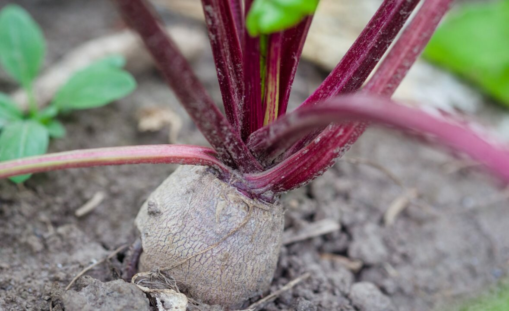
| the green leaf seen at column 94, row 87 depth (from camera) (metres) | 0.361 |
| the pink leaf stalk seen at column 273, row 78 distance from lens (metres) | 0.278 |
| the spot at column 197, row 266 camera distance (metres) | 0.285 |
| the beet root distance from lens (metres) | 0.282 |
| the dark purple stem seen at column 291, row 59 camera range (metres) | 0.286 |
